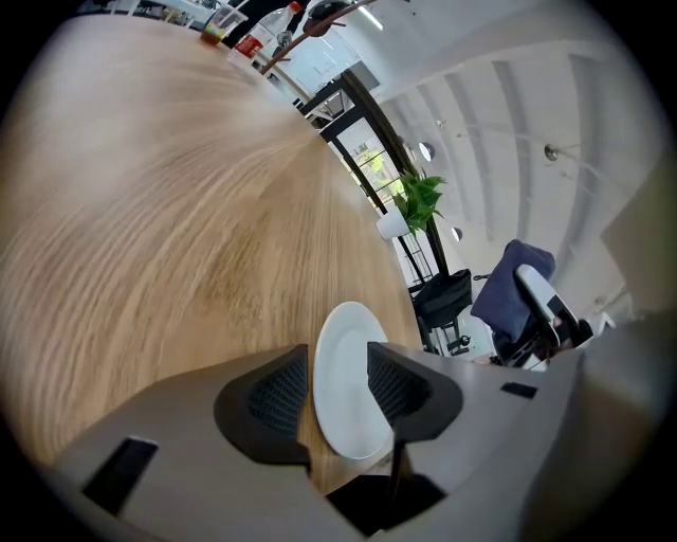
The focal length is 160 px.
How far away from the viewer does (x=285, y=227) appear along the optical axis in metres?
0.143

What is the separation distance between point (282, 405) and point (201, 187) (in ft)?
0.465

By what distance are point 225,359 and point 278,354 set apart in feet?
0.091

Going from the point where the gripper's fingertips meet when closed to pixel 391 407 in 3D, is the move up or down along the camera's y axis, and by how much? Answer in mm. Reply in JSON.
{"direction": "down", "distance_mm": 21}

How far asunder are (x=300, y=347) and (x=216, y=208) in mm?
108

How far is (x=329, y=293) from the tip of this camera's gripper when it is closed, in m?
0.060

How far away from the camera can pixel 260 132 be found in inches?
6.59

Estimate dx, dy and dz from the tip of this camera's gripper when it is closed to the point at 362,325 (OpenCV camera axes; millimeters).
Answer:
(16, 3, 42)

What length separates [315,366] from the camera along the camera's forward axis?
0.364 ft

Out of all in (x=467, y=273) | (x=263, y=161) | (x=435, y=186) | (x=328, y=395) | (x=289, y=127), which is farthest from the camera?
(x=467, y=273)

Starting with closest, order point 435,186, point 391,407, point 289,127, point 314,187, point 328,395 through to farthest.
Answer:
point 391,407, point 328,395, point 314,187, point 289,127, point 435,186

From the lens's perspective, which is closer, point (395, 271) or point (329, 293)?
point (329, 293)

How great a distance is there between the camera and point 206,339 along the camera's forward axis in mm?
60

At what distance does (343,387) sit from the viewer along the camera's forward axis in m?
0.124

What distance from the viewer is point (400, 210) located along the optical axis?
0.490 meters

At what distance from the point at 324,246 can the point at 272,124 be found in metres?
0.239

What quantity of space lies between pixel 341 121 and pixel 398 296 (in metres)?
0.732

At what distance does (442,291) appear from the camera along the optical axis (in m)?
1.087

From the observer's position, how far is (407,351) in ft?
0.249

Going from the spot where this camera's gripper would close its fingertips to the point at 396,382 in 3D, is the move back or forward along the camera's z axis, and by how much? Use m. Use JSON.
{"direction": "back", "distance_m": 0.044}

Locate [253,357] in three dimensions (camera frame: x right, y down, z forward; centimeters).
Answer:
(-4.3, 4.6, 7.0)

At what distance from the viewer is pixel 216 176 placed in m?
0.095

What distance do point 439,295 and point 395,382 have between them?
1.266 m

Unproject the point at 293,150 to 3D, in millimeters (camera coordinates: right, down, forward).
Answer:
(-76, -200, 231)

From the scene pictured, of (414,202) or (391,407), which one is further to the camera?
(414,202)

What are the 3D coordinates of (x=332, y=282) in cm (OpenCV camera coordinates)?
(-0.6, 1.5, 17.5)

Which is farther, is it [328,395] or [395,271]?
[395,271]
